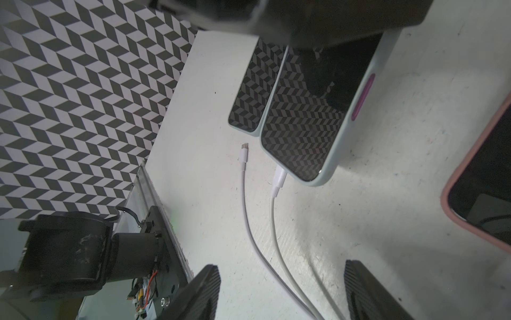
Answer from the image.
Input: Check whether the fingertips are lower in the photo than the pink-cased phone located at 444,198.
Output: yes
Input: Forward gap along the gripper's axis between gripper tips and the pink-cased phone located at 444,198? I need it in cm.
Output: 1.9cm
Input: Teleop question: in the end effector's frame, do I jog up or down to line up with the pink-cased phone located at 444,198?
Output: up
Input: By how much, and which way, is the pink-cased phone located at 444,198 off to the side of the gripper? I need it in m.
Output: 0.100m right
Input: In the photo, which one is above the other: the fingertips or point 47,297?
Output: the fingertips
